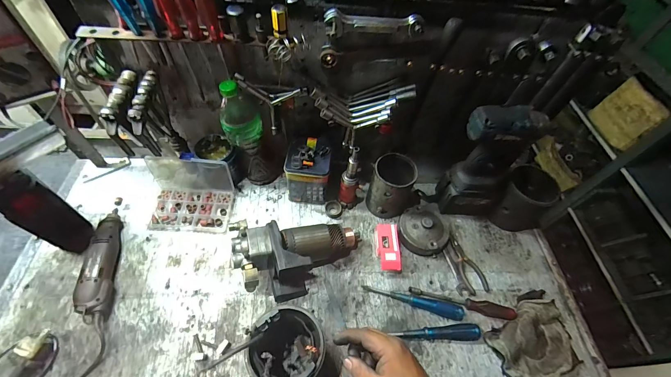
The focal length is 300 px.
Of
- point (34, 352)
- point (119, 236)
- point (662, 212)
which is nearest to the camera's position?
point (34, 352)

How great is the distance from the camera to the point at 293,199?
72.5 centimetres

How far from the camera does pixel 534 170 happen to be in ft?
2.29

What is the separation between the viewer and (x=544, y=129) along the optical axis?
51.6cm

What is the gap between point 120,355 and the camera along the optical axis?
52.4cm

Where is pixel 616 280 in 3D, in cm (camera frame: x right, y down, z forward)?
(125.9, 41.4, 134.3)

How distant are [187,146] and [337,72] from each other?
15.65 inches

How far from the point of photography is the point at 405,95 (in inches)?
21.62

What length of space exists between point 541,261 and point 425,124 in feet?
1.38

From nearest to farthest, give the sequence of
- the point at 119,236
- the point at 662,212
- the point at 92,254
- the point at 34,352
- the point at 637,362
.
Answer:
the point at 34,352
the point at 92,254
the point at 119,236
the point at 662,212
the point at 637,362

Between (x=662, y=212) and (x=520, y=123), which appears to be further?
(x=662, y=212)

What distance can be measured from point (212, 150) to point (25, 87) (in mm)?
326

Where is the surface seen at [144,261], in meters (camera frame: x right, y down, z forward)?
(-0.396, 0.151, 0.621)

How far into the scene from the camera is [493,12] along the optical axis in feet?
1.56

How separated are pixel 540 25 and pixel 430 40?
0.19 m

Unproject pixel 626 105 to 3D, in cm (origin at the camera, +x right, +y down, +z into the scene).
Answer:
(108.7, -31.0, 112.0)

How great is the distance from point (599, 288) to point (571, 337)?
1160mm

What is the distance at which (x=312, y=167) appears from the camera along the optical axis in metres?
0.64

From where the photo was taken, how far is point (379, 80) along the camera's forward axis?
0.58m

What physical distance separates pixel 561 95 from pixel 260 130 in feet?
1.98

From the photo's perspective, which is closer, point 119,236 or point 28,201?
point 28,201

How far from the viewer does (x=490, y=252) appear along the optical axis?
2.286ft
